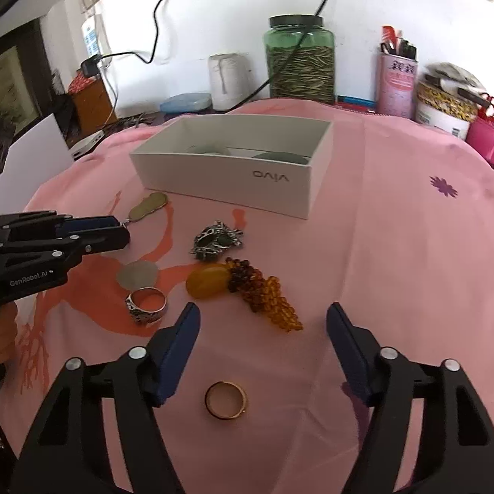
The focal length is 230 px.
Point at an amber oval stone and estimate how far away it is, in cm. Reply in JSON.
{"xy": [208, 280], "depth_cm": 13.2}
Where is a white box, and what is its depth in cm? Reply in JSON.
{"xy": [166, 163], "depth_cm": 18.7}
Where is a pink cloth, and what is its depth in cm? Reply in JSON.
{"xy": [432, 252], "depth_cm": 13.8}
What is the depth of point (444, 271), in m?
0.127
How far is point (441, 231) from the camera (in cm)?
14.9
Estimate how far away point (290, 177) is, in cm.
14.9
